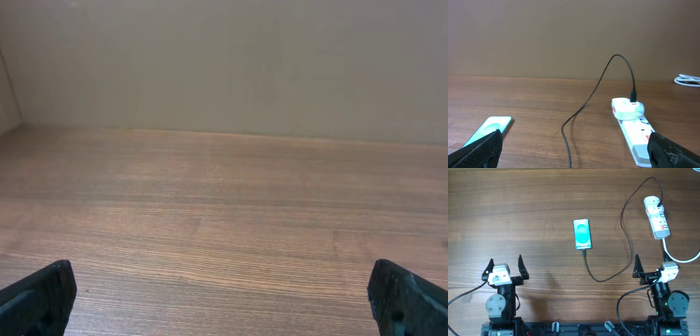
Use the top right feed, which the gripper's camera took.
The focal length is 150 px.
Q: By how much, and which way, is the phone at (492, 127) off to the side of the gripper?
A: left 20.5 cm
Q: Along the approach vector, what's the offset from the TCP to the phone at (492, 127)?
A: 22.0 cm
